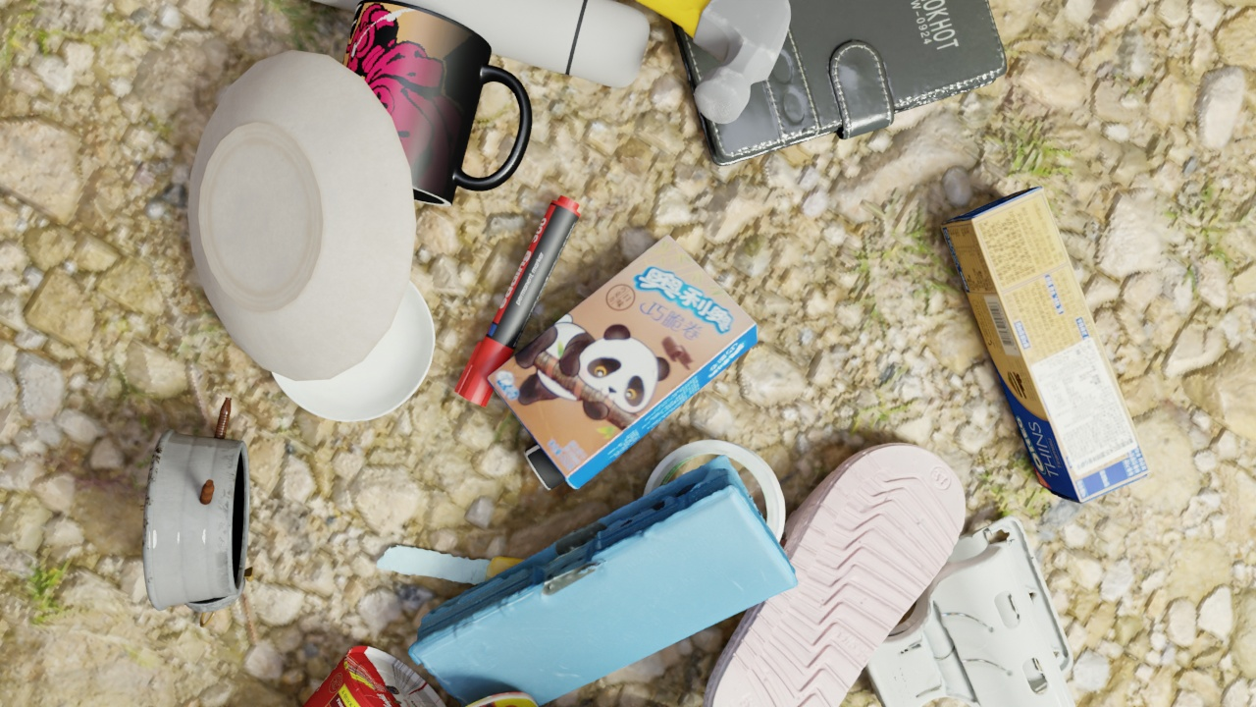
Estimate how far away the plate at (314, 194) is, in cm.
51.4
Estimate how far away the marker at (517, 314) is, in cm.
58.7
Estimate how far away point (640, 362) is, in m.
0.55
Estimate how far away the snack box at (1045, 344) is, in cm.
61.1
